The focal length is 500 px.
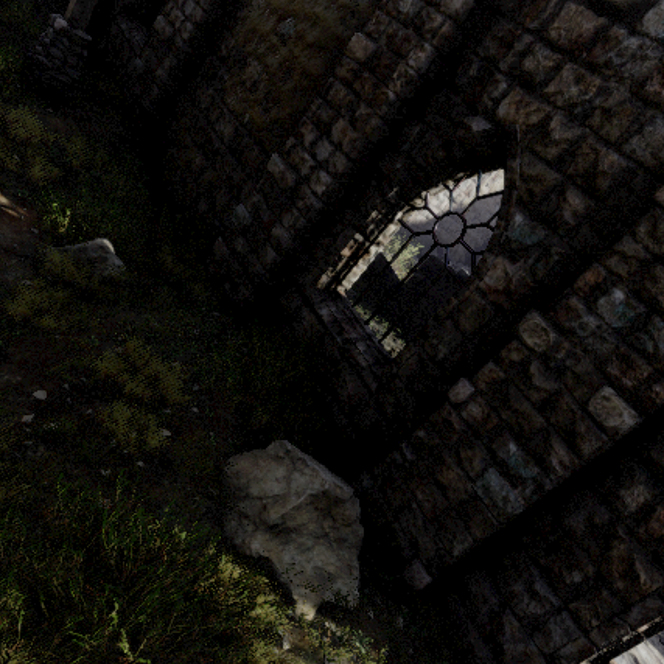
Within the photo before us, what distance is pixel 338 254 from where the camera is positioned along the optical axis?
713 centimetres

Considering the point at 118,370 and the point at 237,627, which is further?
the point at 118,370

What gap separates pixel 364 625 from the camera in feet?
15.3

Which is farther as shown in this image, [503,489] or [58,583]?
[503,489]

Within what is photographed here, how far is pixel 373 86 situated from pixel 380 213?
162 centimetres

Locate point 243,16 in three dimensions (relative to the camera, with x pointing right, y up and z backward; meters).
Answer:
(-1.58, 5.67, -9.27)

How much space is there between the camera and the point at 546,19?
18.3 ft

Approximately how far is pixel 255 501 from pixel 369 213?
4.05m

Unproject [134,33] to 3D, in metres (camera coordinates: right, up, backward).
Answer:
(-4.56, 6.90, -12.01)

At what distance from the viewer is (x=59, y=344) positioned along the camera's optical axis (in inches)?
215

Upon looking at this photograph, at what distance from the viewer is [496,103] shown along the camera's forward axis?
580cm

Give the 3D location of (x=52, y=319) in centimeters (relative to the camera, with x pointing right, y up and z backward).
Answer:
(-300, 12, -549)

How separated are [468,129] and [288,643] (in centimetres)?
571

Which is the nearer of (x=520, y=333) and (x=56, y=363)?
(x=520, y=333)

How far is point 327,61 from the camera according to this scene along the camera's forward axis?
25.3 feet

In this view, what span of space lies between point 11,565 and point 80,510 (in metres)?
0.59

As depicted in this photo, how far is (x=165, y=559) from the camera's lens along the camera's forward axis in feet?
12.7

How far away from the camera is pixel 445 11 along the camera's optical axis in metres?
6.06

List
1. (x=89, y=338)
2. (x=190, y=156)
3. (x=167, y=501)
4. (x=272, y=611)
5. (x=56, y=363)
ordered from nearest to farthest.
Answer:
(x=272, y=611) → (x=167, y=501) → (x=56, y=363) → (x=89, y=338) → (x=190, y=156)

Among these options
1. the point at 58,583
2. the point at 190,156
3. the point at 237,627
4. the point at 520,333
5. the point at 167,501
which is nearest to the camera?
the point at 58,583

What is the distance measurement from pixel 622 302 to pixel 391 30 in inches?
183

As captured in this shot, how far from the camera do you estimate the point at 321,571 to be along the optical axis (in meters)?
4.68

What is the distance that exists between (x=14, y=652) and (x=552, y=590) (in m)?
4.38
